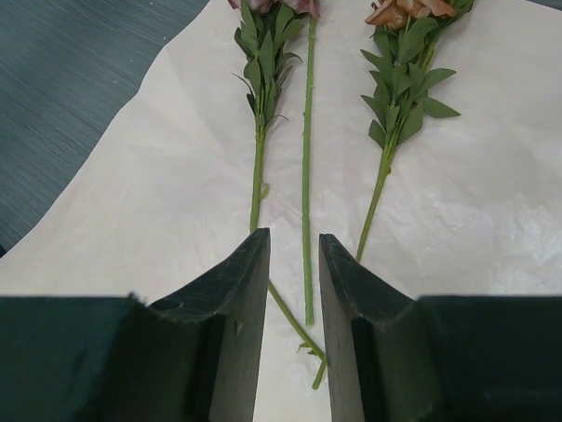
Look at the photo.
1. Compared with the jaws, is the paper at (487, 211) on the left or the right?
right
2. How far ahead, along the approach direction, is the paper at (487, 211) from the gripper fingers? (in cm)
8.4
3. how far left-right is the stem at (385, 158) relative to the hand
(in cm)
right: 7.2
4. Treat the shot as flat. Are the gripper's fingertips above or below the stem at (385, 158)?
below
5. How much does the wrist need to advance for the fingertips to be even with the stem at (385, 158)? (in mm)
131
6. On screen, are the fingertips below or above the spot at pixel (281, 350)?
above
